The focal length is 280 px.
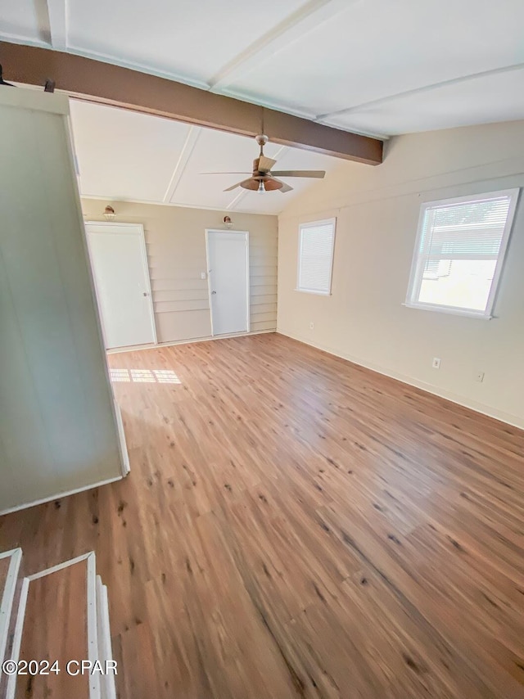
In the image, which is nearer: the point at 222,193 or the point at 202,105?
the point at 202,105

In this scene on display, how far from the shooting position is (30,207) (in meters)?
1.46

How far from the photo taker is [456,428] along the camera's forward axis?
2.70 meters

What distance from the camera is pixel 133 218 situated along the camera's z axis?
4.55m

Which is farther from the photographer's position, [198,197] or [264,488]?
[198,197]

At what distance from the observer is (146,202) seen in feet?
14.9

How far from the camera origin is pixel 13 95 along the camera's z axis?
1313mm

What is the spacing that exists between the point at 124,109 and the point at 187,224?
2626 mm

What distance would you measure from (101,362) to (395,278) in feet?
11.4

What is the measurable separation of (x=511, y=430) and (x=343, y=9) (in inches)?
134

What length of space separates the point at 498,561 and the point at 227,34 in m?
3.35

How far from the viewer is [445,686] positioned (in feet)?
3.41

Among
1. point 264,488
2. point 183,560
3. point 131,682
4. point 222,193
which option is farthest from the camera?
point 222,193

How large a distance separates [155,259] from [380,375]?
4111mm

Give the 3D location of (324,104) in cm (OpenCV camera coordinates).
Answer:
(57, -223, 255)

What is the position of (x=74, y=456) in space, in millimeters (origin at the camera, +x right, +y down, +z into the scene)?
(-1255, 717, 1879)

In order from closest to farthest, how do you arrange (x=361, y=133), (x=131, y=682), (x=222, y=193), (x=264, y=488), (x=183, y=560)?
1. (x=131, y=682)
2. (x=183, y=560)
3. (x=264, y=488)
4. (x=361, y=133)
5. (x=222, y=193)

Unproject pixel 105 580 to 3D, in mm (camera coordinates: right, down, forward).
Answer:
(-766, 1129, 1367)

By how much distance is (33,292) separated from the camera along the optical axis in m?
1.55

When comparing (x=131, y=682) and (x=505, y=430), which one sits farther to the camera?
(x=505, y=430)

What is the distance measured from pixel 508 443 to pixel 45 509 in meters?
3.64

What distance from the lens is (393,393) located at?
3414 millimetres

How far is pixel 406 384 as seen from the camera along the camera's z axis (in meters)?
3.67
